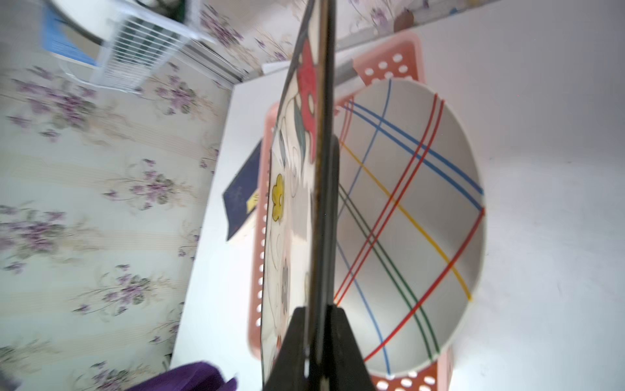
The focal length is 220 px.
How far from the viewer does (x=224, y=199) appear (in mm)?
505

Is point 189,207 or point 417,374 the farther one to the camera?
point 189,207

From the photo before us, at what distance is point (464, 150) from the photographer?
0.454 feet

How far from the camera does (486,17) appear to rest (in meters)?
0.235

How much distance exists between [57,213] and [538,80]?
2.438 ft

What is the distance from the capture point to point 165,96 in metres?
0.516

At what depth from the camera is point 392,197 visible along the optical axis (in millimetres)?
186

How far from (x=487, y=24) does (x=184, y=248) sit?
2.349 ft

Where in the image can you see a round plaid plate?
[406,220]

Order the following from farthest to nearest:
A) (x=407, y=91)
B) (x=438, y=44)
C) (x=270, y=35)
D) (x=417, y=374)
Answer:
(x=270, y=35) > (x=438, y=44) > (x=407, y=91) > (x=417, y=374)

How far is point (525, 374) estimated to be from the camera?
0.566 ft

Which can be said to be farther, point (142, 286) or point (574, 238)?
point (142, 286)

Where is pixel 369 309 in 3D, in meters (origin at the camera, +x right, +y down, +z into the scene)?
(0.050, 0.097, 0.198)

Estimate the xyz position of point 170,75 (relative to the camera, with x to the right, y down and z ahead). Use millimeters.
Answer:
(-341, -261, 516)

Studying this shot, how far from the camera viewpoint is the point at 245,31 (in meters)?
0.441

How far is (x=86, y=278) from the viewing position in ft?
1.519

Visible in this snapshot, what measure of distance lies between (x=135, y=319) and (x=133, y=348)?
71mm

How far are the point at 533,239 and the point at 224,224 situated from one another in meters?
0.498
